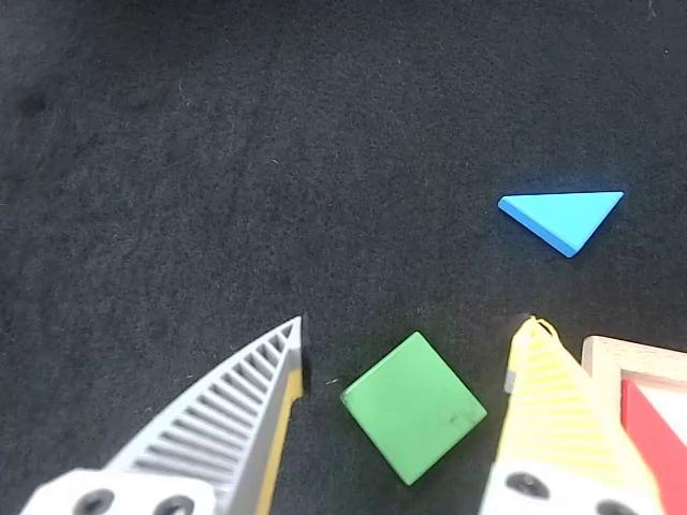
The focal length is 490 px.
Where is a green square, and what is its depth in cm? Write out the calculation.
Location: (413, 406)
Endpoints: (372, 442), (455, 372)
Size in the image = sqrt((455 - 372)^2 + (442 - 372)^2) = 109 px
Real size ≈ 3.6 cm
Depth = focal length * real size / size in the image = 490 * 3.6 / 109 = 16.2 cm
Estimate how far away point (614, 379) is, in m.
0.164
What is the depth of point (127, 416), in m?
0.169
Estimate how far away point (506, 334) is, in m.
0.177
